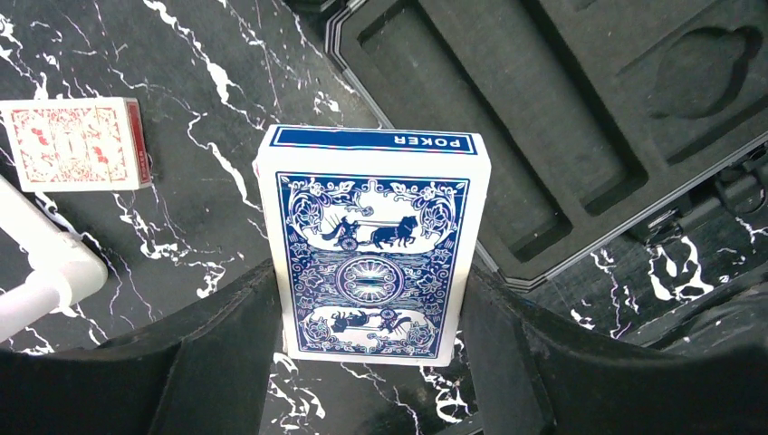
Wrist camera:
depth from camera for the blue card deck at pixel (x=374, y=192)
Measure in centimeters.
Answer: 11.1
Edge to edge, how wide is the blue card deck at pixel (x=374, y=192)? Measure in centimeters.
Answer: 6.3
